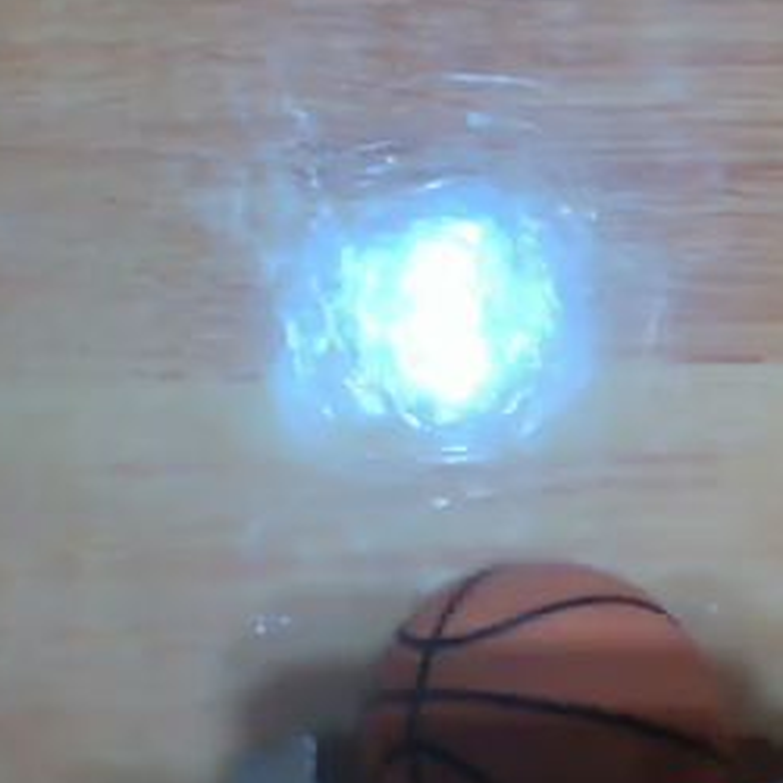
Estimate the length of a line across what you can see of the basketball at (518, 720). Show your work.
Actual span ≈ 5.7 cm
Edge pixels: (364, 720), (728, 720)
Span in the image = 728 - 364 = 364 px
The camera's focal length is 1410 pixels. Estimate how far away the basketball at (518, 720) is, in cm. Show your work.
Depth = focal length × actual span / span in the image = 1410 × 5.7 / 364 = 22.1 cm
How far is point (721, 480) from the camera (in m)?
0.271
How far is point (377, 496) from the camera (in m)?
0.272
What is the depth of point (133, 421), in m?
0.274
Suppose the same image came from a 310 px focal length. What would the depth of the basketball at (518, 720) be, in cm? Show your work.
Depth = focal length × actual span / span in the image = 310 × 5.7 / 364 = 4.9 cm
